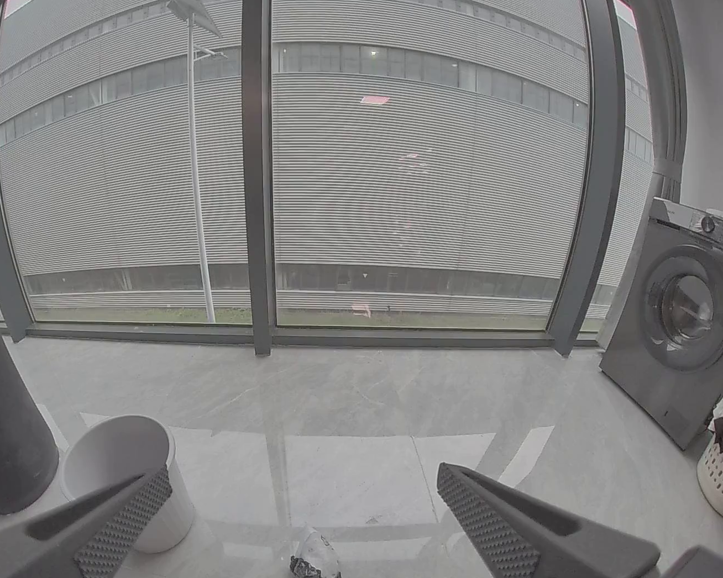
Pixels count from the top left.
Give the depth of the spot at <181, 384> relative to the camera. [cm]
84 cm

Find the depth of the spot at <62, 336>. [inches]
37 in

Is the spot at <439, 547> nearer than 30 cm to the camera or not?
No

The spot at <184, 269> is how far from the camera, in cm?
106 cm

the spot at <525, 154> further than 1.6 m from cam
No

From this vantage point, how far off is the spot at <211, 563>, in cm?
36 cm

